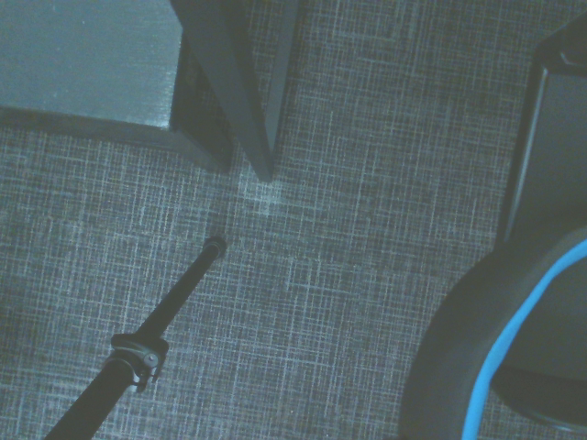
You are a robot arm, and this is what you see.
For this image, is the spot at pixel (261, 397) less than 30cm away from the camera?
Nope
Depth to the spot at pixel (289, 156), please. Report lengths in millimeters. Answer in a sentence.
The distance from the camera to the spot at pixel (289, 156) is 806mm.
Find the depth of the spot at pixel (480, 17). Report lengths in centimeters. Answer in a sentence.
Measured from the camera, the spot at pixel (480, 17) is 78.2cm away.
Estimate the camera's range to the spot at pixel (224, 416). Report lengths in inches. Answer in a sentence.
In camera coordinates, the spot at pixel (224, 416) has a depth of 31.8in.
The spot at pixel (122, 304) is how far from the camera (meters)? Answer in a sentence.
The distance from the camera to the spot at pixel (122, 304) is 0.802m.
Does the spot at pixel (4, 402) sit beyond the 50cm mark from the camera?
Yep
